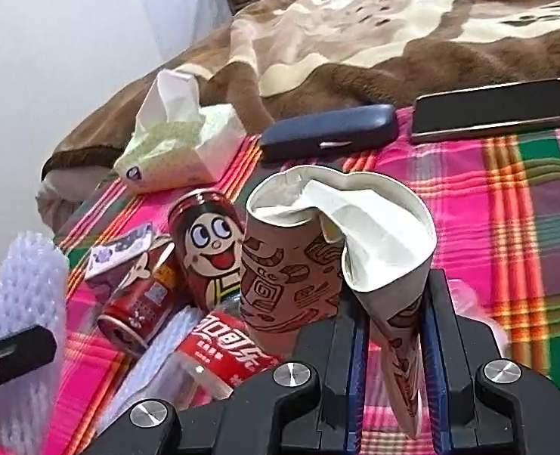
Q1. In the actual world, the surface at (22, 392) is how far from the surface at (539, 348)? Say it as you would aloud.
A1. twenty-five centimetres

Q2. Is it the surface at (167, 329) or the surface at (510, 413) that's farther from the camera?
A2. the surface at (167, 329)

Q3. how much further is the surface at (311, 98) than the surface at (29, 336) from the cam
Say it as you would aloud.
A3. forty-seven centimetres

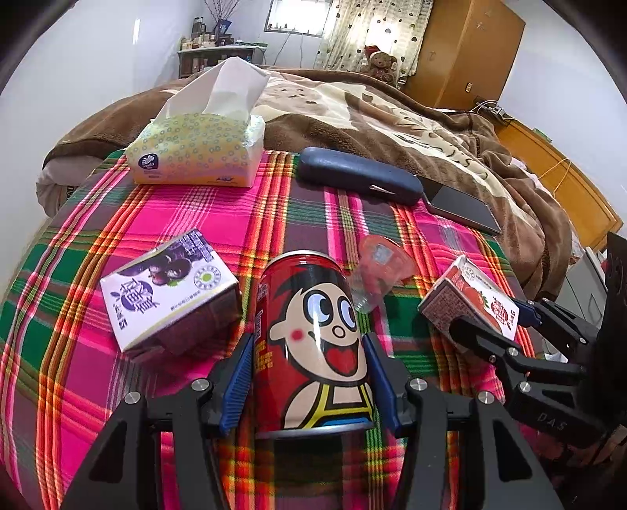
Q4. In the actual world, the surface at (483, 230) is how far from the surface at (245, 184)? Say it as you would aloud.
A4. thirty-two centimetres

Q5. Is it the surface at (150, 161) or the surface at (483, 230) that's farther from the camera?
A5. the surface at (483, 230)

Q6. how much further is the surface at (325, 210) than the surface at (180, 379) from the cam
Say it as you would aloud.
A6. eleven centimetres

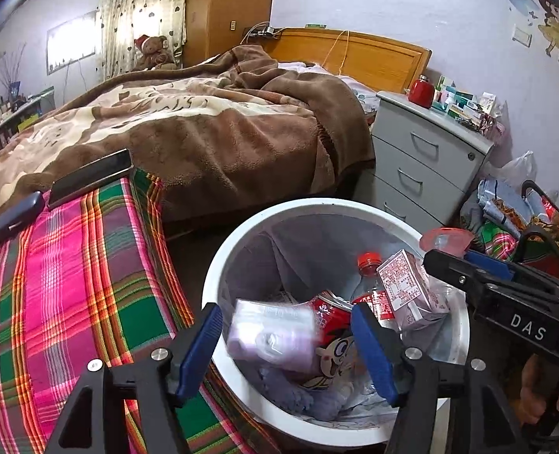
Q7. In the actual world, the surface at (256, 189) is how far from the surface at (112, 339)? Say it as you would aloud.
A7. fifty-two centimetres

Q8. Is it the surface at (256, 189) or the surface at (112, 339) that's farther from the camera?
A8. the surface at (256, 189)

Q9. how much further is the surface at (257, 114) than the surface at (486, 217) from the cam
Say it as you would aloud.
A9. twenty-nine centimetres

